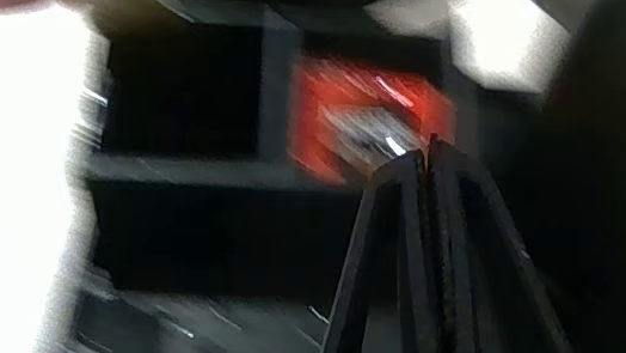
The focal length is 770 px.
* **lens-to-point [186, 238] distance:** 32 centimetres
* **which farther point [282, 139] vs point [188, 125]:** point [188, 125]
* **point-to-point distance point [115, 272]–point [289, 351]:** 8 centimetres
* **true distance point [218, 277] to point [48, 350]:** 7 centimetres
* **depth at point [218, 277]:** 34 centimetres
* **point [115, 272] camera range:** 34 centimetres
